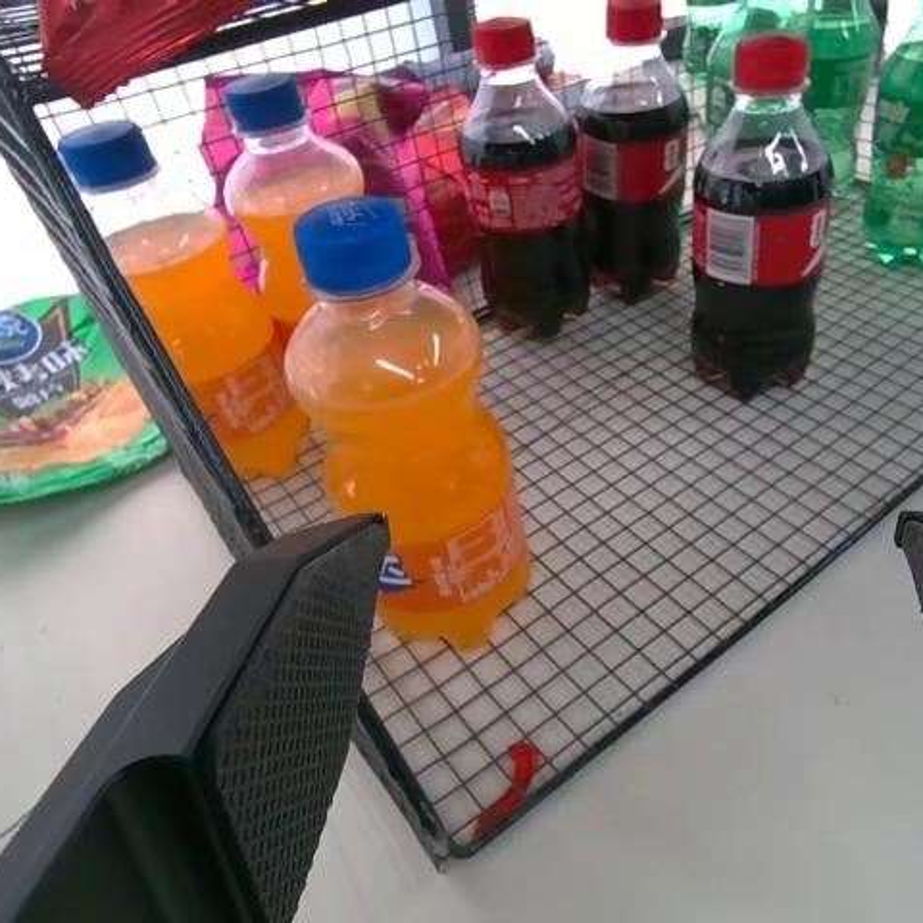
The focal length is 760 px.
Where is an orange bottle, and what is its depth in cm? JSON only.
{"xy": [387, 354], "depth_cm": 20.4}
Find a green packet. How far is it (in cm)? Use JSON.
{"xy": [54, 418], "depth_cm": 40.4}
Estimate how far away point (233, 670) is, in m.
0.064
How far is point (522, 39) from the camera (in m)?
0.340
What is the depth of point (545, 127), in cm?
35.5
